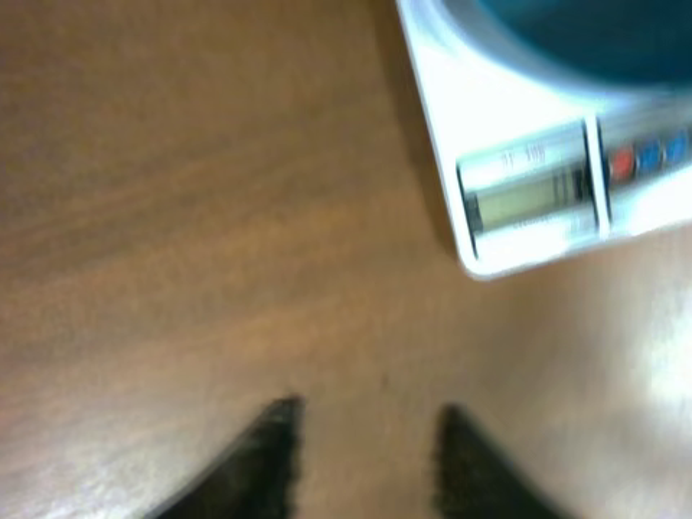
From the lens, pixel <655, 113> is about twenty-two centimetres away.
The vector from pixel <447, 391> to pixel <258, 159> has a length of seventeen centimetres.
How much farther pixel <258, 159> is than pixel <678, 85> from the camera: ten centimetres.
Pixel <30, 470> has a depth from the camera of twenty-seven centimetres.
